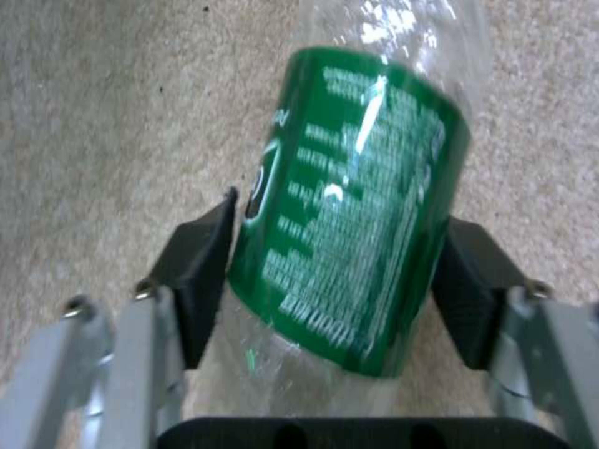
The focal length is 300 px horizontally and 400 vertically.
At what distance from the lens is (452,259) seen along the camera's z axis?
0.301ft

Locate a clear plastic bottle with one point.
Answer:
(356, 243)

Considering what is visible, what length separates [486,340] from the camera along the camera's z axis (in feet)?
0.266
